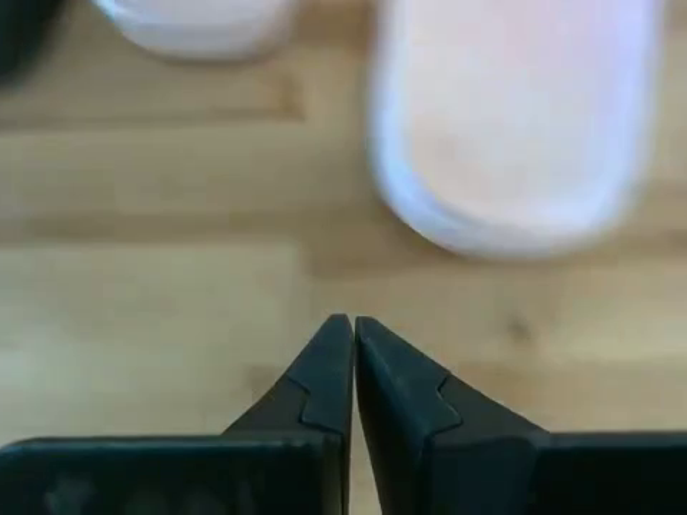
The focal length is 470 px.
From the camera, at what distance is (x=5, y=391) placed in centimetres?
15.4

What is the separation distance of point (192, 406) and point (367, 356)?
9.2 centimetres

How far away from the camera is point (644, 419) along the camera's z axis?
6.07 inches

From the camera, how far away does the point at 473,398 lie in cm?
6.9

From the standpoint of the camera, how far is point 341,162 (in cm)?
16.2

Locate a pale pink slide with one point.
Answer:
(514,122)

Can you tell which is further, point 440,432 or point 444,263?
point 444,263

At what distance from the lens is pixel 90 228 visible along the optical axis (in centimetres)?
16.0

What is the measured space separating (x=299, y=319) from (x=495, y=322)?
6.5 cm

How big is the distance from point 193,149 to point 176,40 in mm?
36

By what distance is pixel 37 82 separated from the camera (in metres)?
0.165

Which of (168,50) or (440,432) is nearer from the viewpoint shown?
(440,432)

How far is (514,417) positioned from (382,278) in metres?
0.096

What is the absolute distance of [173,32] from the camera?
5.69 inches

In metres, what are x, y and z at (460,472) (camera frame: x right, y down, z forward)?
(0.013, 0.024, 0.053)

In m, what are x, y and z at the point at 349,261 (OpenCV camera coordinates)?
(0.002, 0.001, 0.159)

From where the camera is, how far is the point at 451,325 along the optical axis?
0.515 ft
